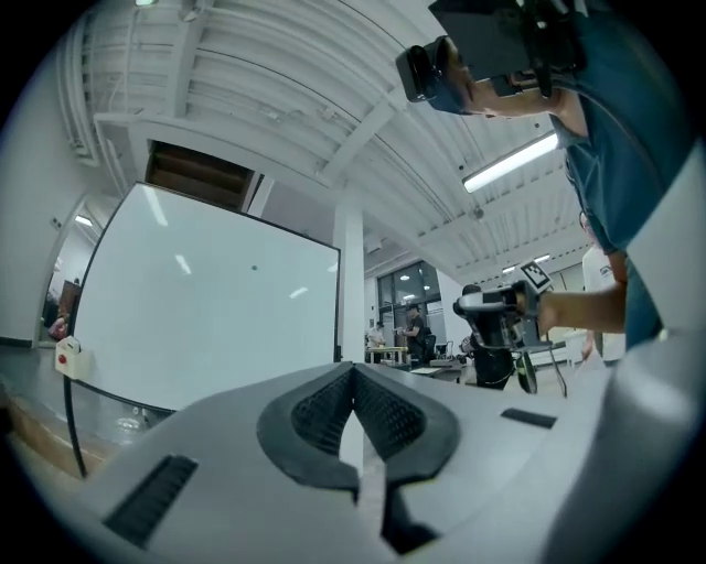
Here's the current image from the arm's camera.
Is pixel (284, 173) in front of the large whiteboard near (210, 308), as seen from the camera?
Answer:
No.
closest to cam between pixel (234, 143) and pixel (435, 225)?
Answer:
pixel (234, 143)
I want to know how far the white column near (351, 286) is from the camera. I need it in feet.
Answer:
4.4
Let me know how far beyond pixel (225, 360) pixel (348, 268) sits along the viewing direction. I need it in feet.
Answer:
2.9
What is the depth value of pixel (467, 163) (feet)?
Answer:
4.5
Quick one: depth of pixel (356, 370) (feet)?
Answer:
0.3
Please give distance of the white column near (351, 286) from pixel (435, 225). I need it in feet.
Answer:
6.3
